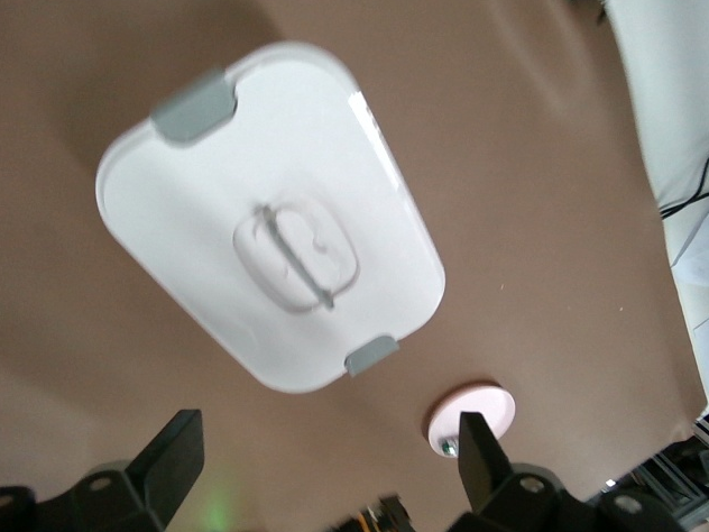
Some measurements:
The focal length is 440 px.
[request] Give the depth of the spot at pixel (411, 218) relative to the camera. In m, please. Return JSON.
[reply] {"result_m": 0.425}
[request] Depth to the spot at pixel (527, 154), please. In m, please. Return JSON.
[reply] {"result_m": 0.596}
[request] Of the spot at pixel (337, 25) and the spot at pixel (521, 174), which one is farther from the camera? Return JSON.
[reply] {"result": "spot at pixel (521, 174)"}
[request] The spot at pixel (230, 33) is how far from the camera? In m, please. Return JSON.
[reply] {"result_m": 0.446}
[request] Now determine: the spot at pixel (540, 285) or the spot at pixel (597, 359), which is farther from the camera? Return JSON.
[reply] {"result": "spot at pixel (597, 359)"}
